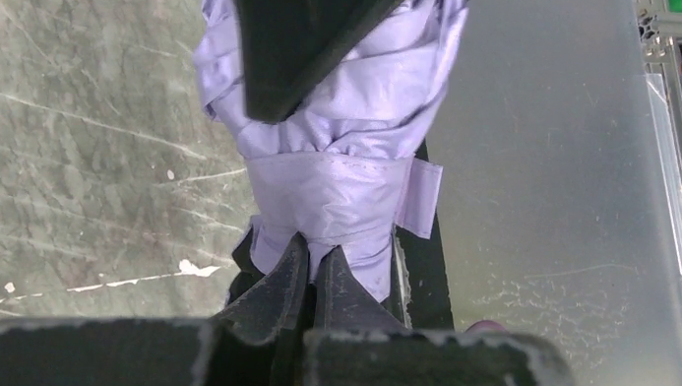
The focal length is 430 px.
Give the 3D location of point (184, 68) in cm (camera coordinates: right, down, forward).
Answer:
(-13.9, -11.1, 37.7)

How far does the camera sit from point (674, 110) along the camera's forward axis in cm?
61.1

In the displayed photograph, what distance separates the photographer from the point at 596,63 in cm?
56.7

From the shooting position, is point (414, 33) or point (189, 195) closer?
point (414, 33)

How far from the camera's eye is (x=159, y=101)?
0.366 m

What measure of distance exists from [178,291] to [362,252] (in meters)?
0.262

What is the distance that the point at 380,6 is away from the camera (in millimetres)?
101

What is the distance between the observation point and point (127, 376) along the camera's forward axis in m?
0.032

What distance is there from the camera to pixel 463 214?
0.463 meters

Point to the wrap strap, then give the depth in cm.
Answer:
(331,191), 13.1 cm

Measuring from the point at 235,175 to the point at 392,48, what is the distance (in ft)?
0.939

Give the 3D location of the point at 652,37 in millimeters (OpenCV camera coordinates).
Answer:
(450, -223, 611)

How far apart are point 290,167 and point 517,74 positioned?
463mm

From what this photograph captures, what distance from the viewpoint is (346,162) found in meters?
0.130

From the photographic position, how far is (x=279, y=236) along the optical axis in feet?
0.479

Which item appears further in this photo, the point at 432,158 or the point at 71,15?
the point at 432,158

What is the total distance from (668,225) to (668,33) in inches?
11.11

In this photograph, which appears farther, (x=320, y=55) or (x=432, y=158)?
(x=432, y=158)
